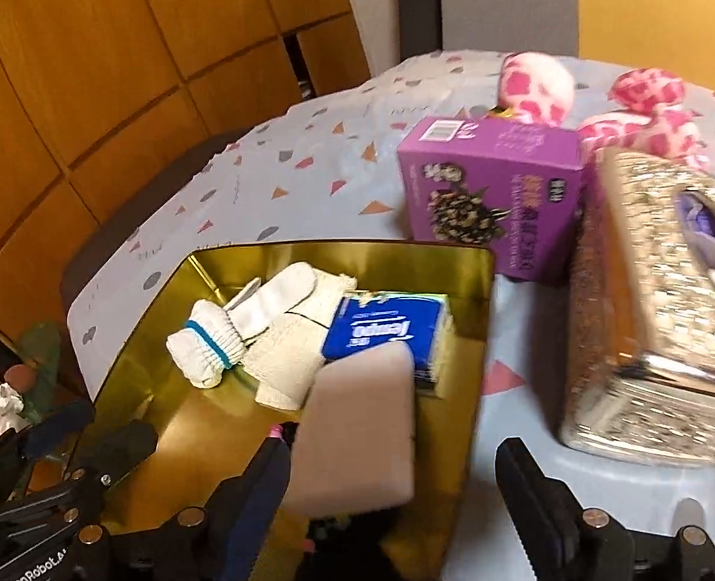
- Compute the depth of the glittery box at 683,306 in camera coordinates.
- ~4.0 inches
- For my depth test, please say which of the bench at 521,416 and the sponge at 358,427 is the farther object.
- the bench
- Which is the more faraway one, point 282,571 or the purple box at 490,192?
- the purple box at 490,192
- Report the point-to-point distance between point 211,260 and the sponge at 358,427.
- ~9.4 inches
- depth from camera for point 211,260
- ~13.0 inches
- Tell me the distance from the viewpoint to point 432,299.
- ~9.1 inches
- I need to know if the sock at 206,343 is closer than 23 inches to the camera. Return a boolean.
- true
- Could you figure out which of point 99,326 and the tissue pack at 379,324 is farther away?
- point 99,326
